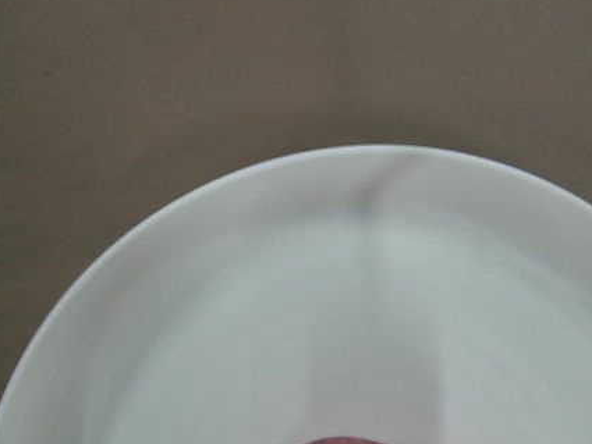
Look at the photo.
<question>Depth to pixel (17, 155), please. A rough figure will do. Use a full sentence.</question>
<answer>Relative to the camera, pixel (17, 155) sits at a depth of 0.17 metres.</answer>
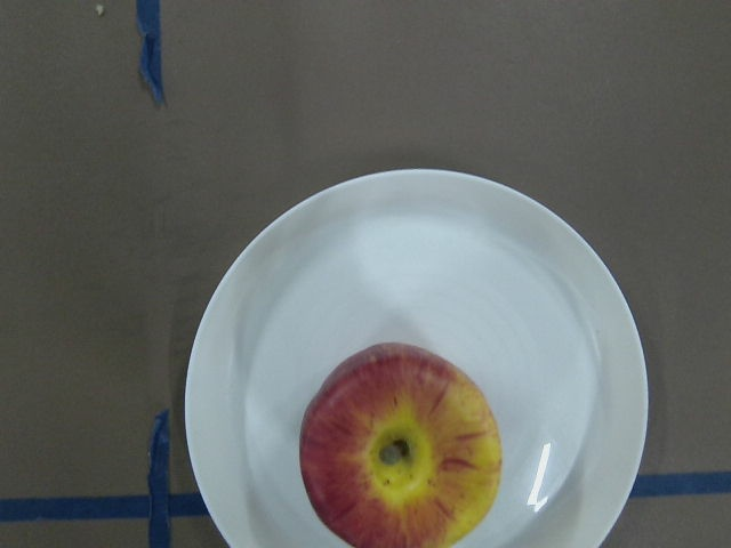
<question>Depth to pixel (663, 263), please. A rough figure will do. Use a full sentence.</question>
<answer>Relative to the camera, pixel (663, 263) sits at a depth of 0.23 metres.</answer>
